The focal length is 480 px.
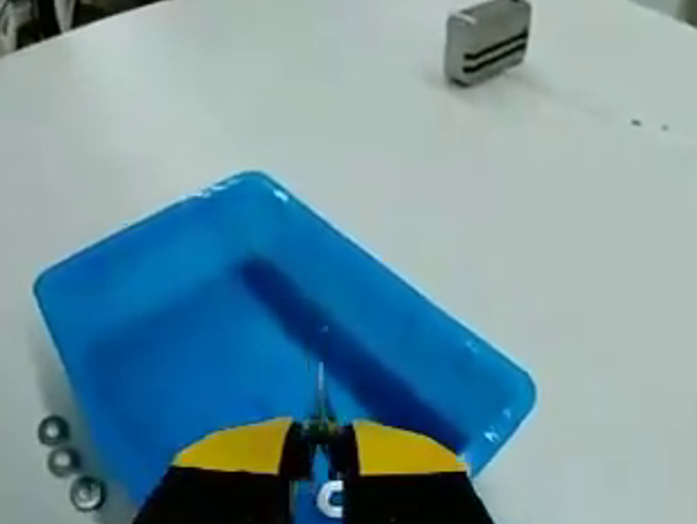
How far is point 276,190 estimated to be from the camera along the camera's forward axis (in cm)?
21.5

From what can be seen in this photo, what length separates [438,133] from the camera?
13.89 inches

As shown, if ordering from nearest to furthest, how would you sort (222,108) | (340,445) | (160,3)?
(340,445), (222,108), (160,3)

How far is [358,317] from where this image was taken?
0.664 ft

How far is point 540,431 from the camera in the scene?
0.19m

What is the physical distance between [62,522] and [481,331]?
0.683 ft

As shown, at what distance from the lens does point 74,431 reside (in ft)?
0.59

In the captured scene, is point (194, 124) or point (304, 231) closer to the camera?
point (304, 231)

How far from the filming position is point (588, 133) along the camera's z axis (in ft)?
1.18

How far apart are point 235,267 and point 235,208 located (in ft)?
0.11

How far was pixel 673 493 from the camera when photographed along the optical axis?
160 mm

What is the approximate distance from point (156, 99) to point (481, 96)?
295mm

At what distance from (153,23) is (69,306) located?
0.52 metres

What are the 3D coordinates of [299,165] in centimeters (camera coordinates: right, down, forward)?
(-3.3, -6.6, 32.3)

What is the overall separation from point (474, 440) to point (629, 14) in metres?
0.82

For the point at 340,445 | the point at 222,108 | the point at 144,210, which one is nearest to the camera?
the point at 340,445

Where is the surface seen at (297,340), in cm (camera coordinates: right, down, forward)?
(-2.3, 3.6, 21.9)

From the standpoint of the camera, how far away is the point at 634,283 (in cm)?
24.6

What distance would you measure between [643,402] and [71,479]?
25.7 cm

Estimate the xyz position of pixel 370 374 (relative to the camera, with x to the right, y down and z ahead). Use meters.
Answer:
(0.010, 0.049, 0.203)

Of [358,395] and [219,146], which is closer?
[358,395]

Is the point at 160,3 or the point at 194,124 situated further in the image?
the point at 160,3

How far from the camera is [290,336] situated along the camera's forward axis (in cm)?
22.1
